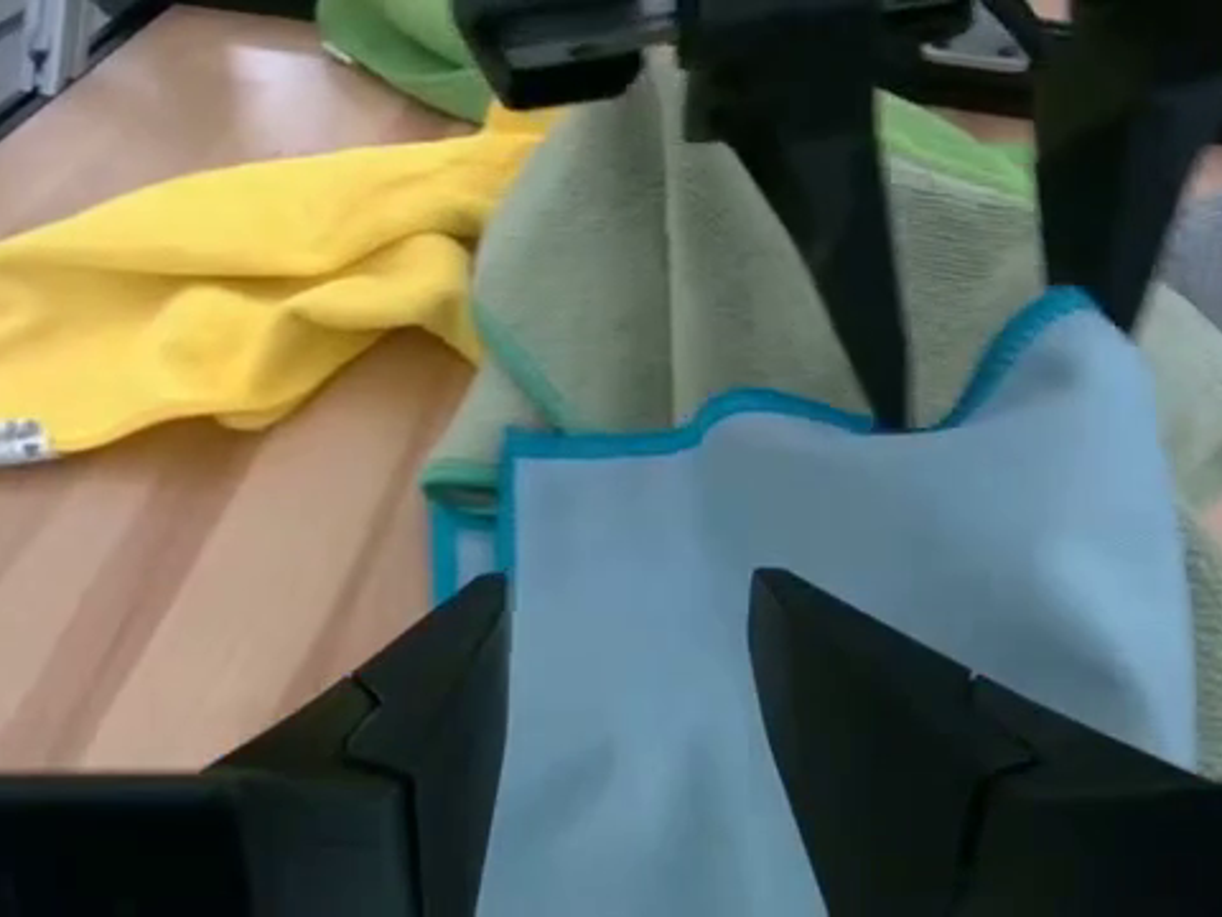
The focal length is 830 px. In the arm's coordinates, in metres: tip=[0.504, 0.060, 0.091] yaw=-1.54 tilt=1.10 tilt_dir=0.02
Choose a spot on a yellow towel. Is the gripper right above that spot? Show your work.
Yellow towel: at (184, 304)
Spot straight below the gripper: (587, 841)
Gap right in the image ≈ -0.127 m
Gap up in the image ≈ 0.158 m
Image right, in the arm's axes = (cos(yaw), sin(yaw)) = (cos(-1.54), sin(-1.54)) = (0.031, -1.000)
Image up, in the arm's axes = (-sin(yaw), cos(yaw)) = (1.000, 0.031)
Move = gap right × image right + gap up × image up = -0.127 × (0.031, -1.000) + 0.158 × (1.000, 0.031) = (0.154, 0.132) m
Target = tip + move = (0.504, 0.060) + (0.154, 0.132) = (0.658, 0.192) m
Distance to move = √(0.154² + 0.132²) = 0.203 m
Lined up (within 0.02 m)? 0.203 ≥ 0.02, so no
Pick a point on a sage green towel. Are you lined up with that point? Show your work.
Sage green towel: at (650, 309)
Spot straight below the gripper: (587, 841)
Gap right in the image ≈ 0.018 m
Gap up in the image ≈ 0.120 m
Image right, in the arm's axes = (cos(yaw), sin(yaw)) = (cos(-1.54), sin(-1.54)) = (0.031, -1.000)
Image up, in the arm's axes = (-sin(yaw), cos(yaw)) = (1.000, 0.031)
Move = gap right × image right + gap up × image up = 0.018 × (0.031, -1.000) + 0.120 × (1.000, 0.031) = (0.121, -0.014) m
Target = tip + move = (0.504, 0.060) + (0.121, -0.014) = (0.625, 0.046) m
Distance to move = √(0.121² + (-0.014)²) = 0.122 m
Lined up (within 0.02 m)? 0.122 ≥ 0.02, so no
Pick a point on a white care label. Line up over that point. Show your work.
White care label: at (3, 444)
Spot straight below the gripper: (587, 841)
Gap right in the image ≈ -0.165 m
Gap up in the image ≈ 0.102 m
Image right, in the arm's axes = (cos(yaw), sin(yaw)) = (cos(-1.54), sin(-1.54)) = (0.031, -1.000)
Image up, in the arm's axes = (-sin(yaw), cos(yaw)) = (1.000, 0.031)
Move = gap right × image right + gap up × image up = -0.165 × (0.031, -1.000) + 0.102 × (1.000, 0.031) = (0.097, 0.168) m
Target = tip + move = (0.504, 0.060) + (0.097, 0.168) = (0.601, 0.228) m
Distance to move = √(0.097² + 0.168²) = 0.194 m
Lined up to begin with (within 0.02 m)? 0.194 ≥ 0.02, so no
